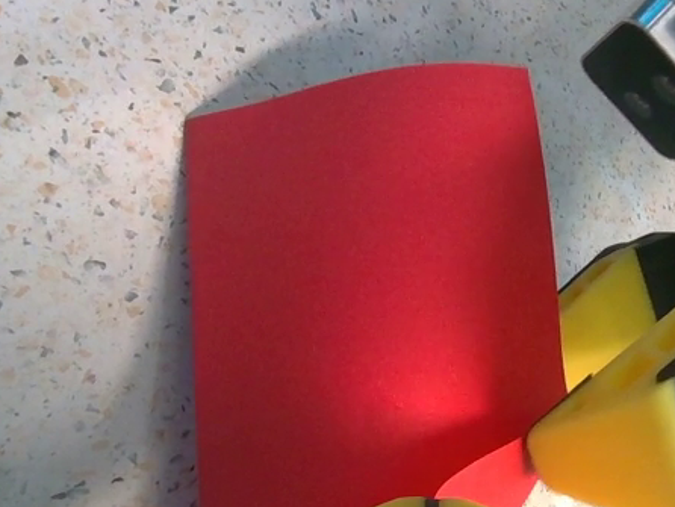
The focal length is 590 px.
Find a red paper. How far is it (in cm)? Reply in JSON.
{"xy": [376, 321], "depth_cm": 13.7}
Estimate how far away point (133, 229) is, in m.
0.14
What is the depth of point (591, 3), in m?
0.31
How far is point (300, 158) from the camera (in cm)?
14.6
